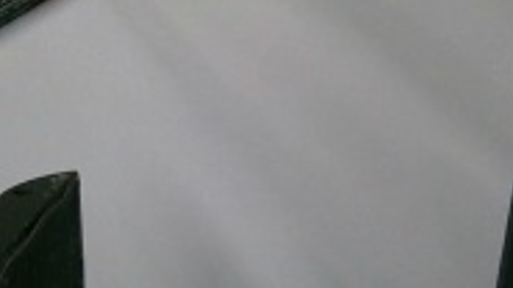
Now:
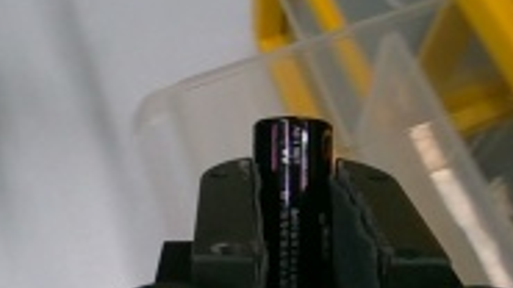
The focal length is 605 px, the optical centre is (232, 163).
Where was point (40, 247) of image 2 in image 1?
out of view
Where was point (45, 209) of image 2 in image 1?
out of view
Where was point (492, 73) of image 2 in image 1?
out of view
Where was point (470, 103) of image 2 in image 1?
out of view
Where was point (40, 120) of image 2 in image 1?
out of view
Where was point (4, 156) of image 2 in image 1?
out of view
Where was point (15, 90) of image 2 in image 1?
out of view
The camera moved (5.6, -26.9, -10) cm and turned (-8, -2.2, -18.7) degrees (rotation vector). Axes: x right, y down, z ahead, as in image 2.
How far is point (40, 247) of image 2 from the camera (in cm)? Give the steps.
In image 1: out of view, so can't triangulate
Depth ≈ 35.1 cm
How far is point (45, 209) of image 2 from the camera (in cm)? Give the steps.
In image 1: out of view, so can't triangulate
Depth ≈ 36.2 cm
